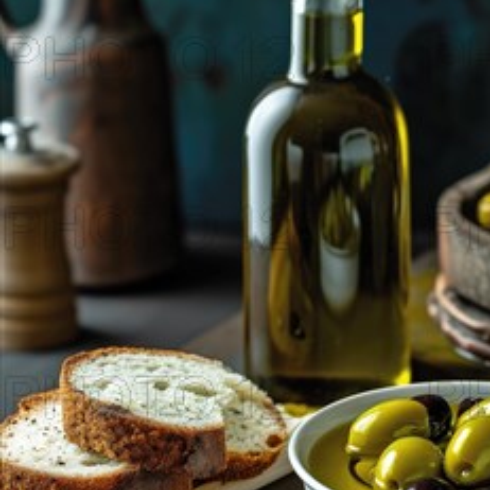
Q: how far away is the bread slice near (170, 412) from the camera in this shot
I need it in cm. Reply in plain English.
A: Looking through the camera, the bread slice near (170, 412) is about 126.4 cm away.
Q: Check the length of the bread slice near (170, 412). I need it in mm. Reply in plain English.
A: In real life, the bread slice near (170, 412) is about 103 mm long.
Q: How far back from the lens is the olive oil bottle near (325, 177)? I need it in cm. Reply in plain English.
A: From the lens, the olive oil bottle near (325, 177) is about 135.8 cm away.
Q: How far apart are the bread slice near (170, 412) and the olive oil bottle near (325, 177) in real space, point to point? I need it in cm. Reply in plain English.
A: The real-world distance between the bread slice near (170, 412) and the olive oil bottle near (325, 177) is approximately 15.4 cm.
